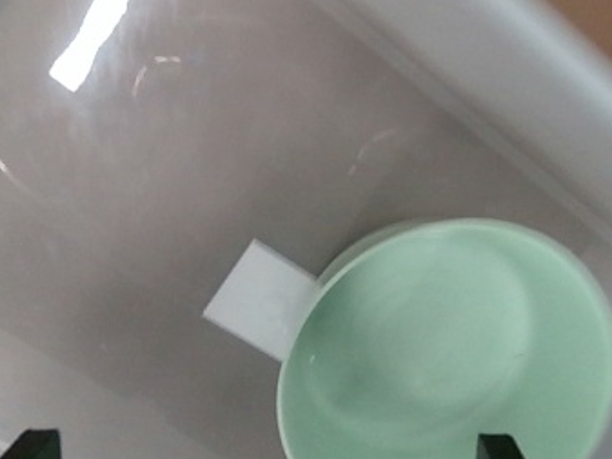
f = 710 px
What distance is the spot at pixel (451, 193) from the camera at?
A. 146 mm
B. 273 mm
B. 273 mm
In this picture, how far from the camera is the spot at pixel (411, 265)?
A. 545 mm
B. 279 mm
B. 279 mm
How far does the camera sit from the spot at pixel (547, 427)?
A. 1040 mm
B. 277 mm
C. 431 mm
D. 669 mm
B. 277 mm
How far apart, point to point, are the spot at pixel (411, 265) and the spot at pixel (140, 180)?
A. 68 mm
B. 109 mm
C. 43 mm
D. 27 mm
B. 109 mm
